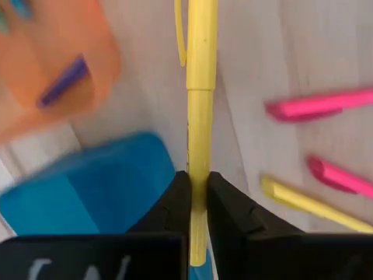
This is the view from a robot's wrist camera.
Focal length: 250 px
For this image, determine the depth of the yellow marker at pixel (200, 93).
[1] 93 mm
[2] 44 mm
[1]
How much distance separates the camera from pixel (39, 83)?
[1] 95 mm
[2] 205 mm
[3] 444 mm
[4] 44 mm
[2]
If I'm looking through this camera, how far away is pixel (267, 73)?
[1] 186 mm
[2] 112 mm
[1]
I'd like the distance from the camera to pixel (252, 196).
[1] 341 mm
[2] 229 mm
[2]
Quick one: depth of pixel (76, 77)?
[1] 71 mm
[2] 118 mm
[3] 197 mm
[3]
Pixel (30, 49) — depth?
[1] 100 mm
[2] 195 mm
[2]
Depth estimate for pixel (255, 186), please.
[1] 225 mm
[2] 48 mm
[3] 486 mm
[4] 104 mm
[1]
